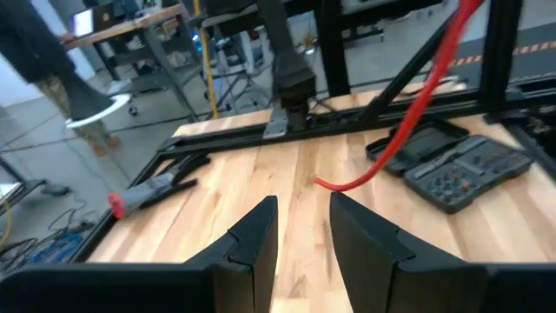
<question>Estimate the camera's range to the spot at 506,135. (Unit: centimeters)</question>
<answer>Looks like 47.0 cm.</answer>
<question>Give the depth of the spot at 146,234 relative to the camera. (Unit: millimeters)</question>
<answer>It's about 518 mm away.</answer>
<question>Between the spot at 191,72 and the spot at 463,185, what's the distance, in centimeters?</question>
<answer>Somewhere around 330.6 cm.</answer>
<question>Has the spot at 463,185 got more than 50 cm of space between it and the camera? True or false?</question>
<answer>false</answer>
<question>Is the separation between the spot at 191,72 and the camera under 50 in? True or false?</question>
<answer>false</answer>
